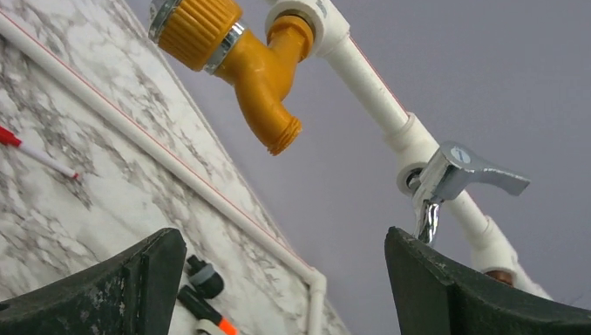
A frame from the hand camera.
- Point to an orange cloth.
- I can't tell, because I don't see any orange cloth.
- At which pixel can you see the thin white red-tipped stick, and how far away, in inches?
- column 30, row 152, 17.9 in
